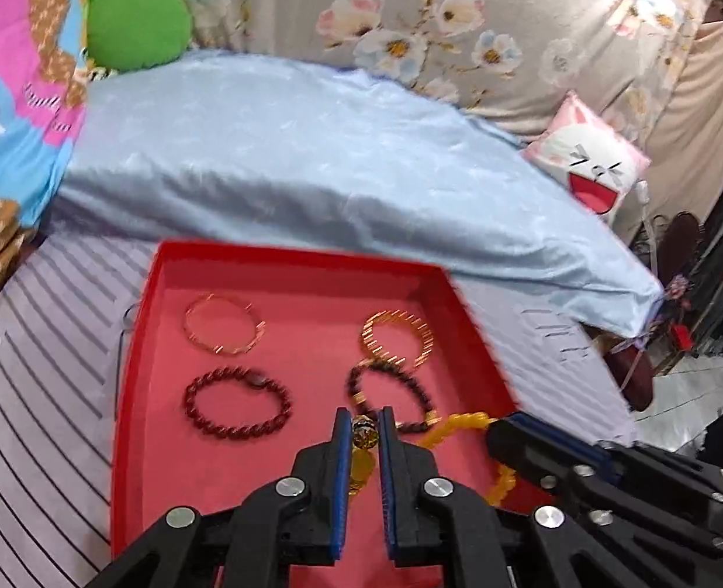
Distance from camera: which is greater, the point at (514, 495) or the point at (435, 95)?
Answer: the point at (435, 95)
dist the point at (357, 384) to the point at (550, 185)?
Answer: approx. 94.7 centimetres
In this picture, how far from the camera is the point at (430, 547)?
Answer: approx. 6.1 centimetres
Taking depth into account, what's the distance between the point at (435, 95) and the point at (430, 547)?
Answer: approx. 127.3 centimetres
what depth is the point at (357, 384) at
Answer: approx. 25.4 centimetres
the depth at the point at (550, 185)?
Answer: approx. 91.6 centimetres
